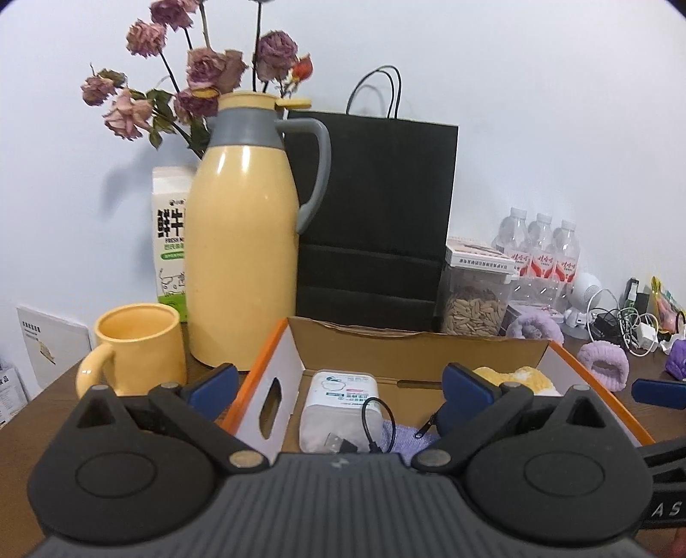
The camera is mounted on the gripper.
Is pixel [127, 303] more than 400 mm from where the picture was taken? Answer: Yes.
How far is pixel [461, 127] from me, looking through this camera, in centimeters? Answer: 49.5
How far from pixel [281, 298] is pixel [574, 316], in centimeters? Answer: 58.7
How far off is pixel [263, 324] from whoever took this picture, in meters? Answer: 0.343
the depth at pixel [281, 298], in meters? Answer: 0.354
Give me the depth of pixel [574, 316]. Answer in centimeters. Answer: 53.8
